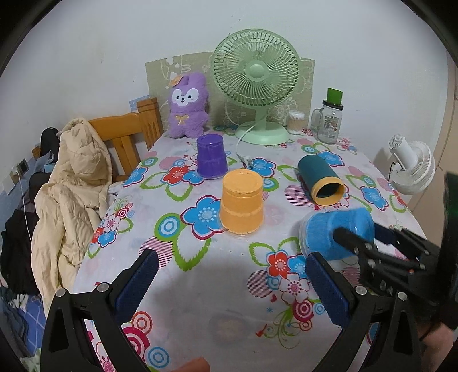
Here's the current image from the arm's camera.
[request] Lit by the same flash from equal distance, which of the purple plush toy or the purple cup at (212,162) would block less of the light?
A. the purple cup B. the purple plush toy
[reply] A
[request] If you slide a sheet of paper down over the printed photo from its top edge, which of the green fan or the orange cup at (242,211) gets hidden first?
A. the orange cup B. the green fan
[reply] B
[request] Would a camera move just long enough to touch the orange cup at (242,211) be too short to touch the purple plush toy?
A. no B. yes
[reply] B
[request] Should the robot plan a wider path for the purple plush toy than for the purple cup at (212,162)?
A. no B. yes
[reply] B
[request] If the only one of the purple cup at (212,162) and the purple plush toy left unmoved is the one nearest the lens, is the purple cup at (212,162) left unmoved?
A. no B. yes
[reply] B
